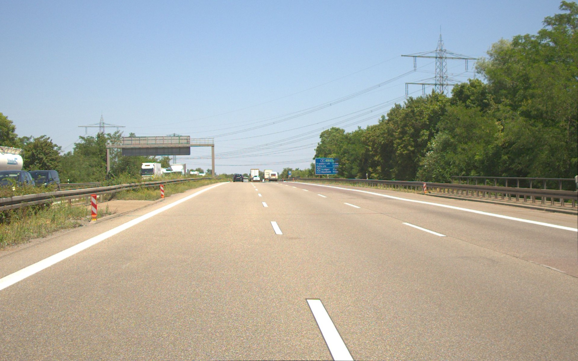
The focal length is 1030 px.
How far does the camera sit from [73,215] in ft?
93.4

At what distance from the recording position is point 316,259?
17.1 m

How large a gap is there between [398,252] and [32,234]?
8412 mm

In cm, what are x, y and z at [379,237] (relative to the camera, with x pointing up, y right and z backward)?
(-133, 204, -2284)

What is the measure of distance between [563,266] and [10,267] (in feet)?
28.0

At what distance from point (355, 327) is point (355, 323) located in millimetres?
171

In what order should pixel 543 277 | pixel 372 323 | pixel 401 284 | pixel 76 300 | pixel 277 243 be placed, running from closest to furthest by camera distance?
1. pixel 372 323
2. pixel 76 300
3. pixel 401 284
4. pixel 543 277
5. pixel 277 243

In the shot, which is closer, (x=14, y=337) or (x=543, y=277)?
(x=14, y=337)

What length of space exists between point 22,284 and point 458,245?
9844 mm

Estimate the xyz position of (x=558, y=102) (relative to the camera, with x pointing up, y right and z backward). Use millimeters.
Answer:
(3940, 14477, -54976)

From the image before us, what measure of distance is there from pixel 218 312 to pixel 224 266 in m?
4.96

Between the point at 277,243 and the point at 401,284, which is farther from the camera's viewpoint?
the point at 277,243

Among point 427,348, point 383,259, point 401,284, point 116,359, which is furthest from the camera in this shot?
point 383,259

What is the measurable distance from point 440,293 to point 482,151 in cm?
6272

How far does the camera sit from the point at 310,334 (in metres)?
9.41

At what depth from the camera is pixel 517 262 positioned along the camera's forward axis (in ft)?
55.6

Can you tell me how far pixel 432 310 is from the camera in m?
11.2

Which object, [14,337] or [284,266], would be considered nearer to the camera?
[14,337]

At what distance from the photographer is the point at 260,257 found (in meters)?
17.4

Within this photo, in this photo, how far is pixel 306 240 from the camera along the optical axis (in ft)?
70.8

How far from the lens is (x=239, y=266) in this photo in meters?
15.7

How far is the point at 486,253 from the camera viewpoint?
1853 centimetres

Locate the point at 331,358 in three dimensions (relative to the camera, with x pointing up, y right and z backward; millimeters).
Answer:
(-1440, 351, -8225)
